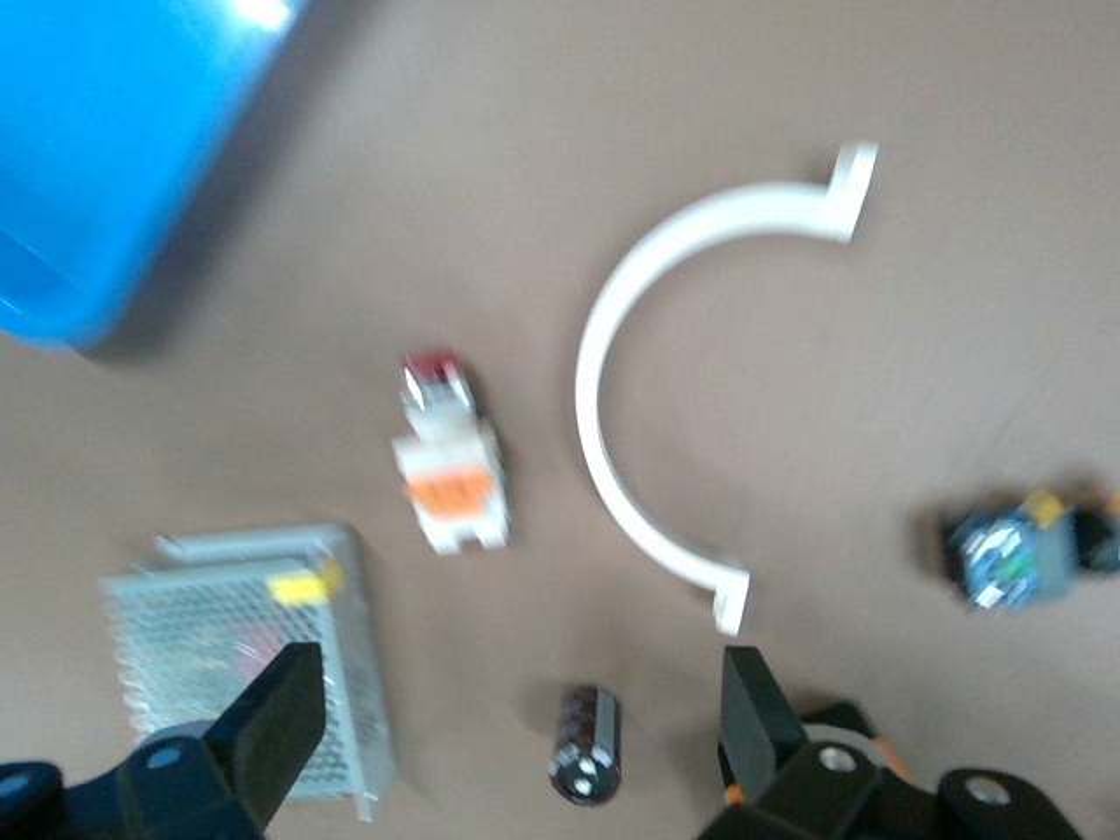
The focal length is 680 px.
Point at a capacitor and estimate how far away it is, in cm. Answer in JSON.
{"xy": [585, 770], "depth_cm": 27.3}
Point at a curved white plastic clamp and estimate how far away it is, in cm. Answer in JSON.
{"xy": [814, 210], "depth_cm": 25.5}
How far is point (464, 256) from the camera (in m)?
0.29
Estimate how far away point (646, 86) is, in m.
0.27
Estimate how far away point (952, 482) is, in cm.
28.9
